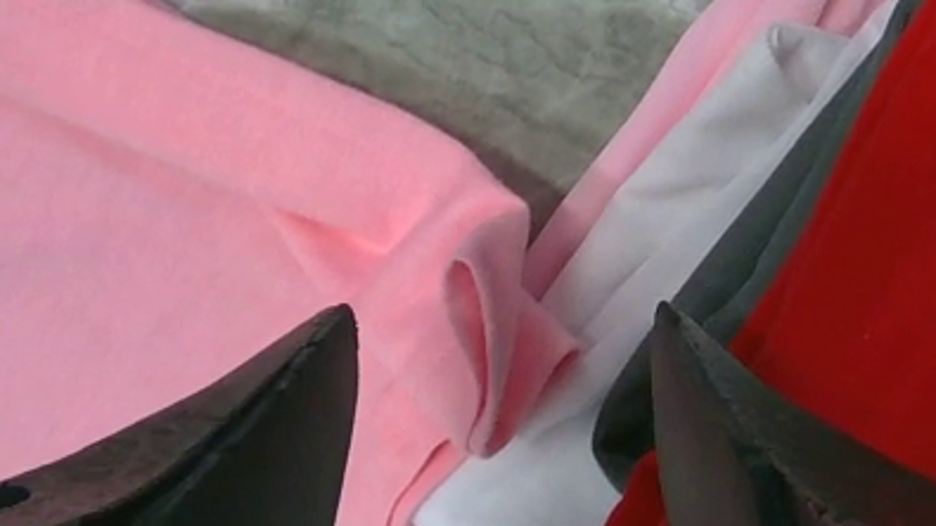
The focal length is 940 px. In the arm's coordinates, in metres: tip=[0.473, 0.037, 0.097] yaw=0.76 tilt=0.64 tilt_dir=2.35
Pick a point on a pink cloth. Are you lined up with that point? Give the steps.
Pink cloth: pixel (48, 200)
Spot straight below the gripper: (507, 285)
Gap right in the picture ≈ -0.117 m
Gap up in the picture ≈ 0.003 m
Picture right, in the arm's axes = (cos(yaw), sin(yaw)) = (cos(0.76), sin(0.76)) = (0.725, 0.689)
Picture up, in the arm's axes = (-sin(yaw), cos(yaw)) = (-0.689, 0.725)
Move = gap right · picture right + gap up · picture up = -0.117 · (0.725, 0.689) + 0.003 · (-0.689, 0.725) = (-0.087, -0.078) m
Goal = tip + move = (0.473, 0.037) + (-0.087, -0.078) = (0.386, -0.041) m
Distance to move = √((-0.087)² + (-0.078)²) = 0.117 m
Lined up (within 0.02 m)? 0.117 ≥ 0.02, so no
